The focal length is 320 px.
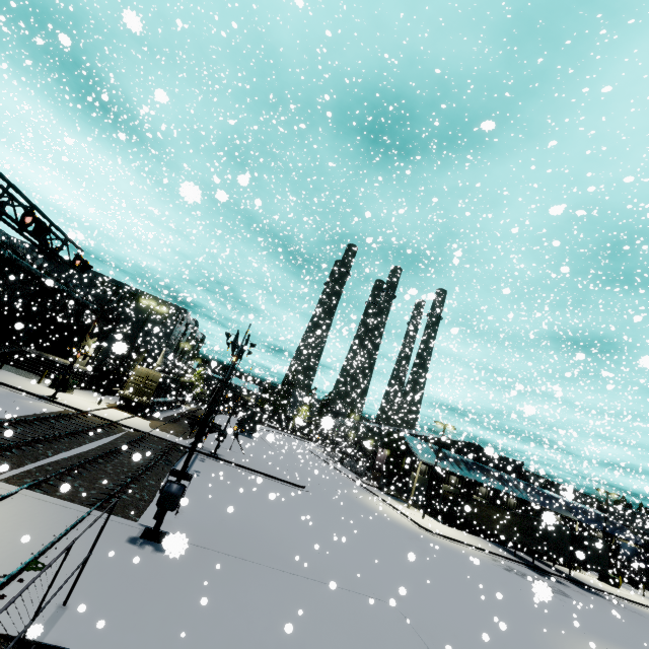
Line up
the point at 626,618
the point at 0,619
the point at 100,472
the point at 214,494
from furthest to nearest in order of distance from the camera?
the point at 626,618
the point at 214,494
the point at 100,472
the point at 0,619

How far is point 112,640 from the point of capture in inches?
234

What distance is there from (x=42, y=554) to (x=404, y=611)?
1115cm

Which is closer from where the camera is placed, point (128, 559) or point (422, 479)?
point (128, 559)

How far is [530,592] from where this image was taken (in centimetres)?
2170

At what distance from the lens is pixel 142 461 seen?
1759 cm

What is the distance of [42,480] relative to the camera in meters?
10.8

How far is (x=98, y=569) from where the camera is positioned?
7684 mm

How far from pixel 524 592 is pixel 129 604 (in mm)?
25076

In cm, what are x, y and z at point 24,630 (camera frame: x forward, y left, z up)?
(443, 409, -418)

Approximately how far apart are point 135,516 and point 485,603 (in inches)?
672

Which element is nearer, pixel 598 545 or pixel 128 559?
pixel 598 545

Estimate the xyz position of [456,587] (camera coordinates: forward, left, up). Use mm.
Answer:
(17031, -6946, -13811)

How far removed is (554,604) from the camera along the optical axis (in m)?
20.9

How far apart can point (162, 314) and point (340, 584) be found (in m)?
57.0

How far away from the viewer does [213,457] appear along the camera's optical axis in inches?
990

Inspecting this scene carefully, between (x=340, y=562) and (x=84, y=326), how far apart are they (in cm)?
4205

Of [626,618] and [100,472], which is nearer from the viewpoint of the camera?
[100,472]

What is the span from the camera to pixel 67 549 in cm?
471

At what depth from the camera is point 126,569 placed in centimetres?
805

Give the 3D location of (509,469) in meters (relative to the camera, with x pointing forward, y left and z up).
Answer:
(13.88, -7.92, -6.18)

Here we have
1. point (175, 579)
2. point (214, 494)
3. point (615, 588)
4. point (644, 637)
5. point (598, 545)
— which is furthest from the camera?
point (615, 588)

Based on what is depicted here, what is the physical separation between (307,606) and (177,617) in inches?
158
